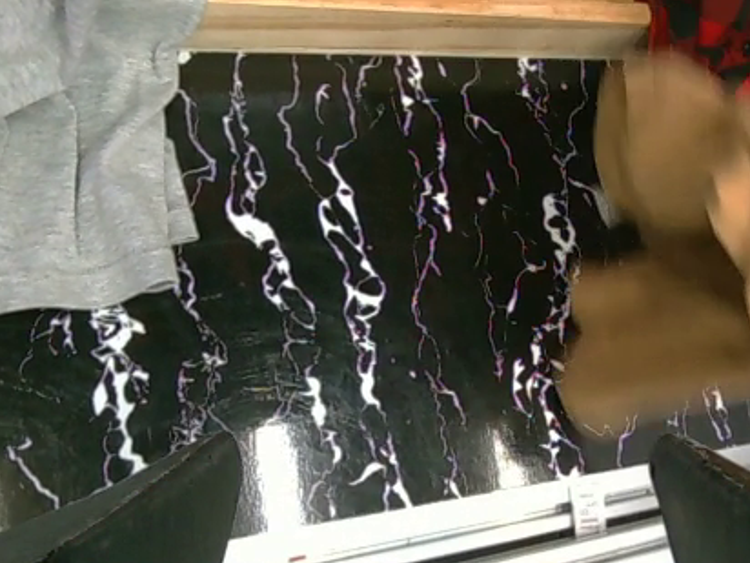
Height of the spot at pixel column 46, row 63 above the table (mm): 57
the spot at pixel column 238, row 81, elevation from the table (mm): 0
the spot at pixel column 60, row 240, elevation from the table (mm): 17
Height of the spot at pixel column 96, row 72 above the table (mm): 24
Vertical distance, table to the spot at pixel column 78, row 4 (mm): 92
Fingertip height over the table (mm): 275
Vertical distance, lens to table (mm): 411
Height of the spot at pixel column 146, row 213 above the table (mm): 23
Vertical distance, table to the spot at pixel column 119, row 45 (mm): 30
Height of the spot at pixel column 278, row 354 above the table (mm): 0
